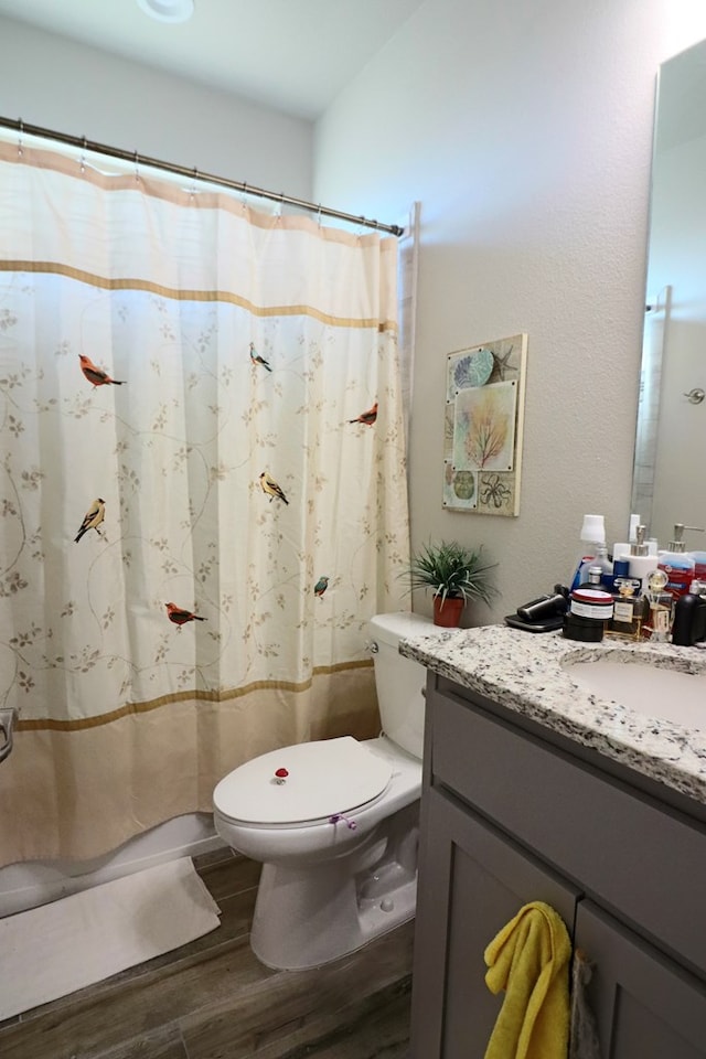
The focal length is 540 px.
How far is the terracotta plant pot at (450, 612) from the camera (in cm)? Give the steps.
Endpoints: (448, 596), (448, 628)
Real size ≈ 9.3 cm
Size in pixels = 628 - 596 = 32 px
Distance = focal length × real size / size in pixels = 540 × 9.3 / 32 = 156.9 cm
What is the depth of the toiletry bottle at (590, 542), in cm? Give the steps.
Endpoints: (590, 514), (577, 587)
Real size ≈ 15.8 cm
Size in pixels = √((590 - 577)² + (587 - 514)²) = 74 px
Distance = focal length × real size / size in pixels = 540 × 15.8 / 74 = 115.3 cm
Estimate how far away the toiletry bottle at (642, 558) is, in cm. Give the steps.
Endpoints: (644, 525), (644, 592)
Real size ≈ 13.3 cm
Size in pixels = 592 - 525 = 67 px
Distance = focal length × real size / size in pixels = 540 × 13.3 / 67 = 107.2 cm
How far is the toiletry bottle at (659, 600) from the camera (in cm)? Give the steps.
Endpoints: (662, 569), (656, 643)
Real size ≈ 13.9 cm
Size in pixels = √((662 - 656)² + (643 - 569)²) = 74 px
Distance = focal length × real size / size in pixels = 540 × 13.9 / 74 = 101.4 cm
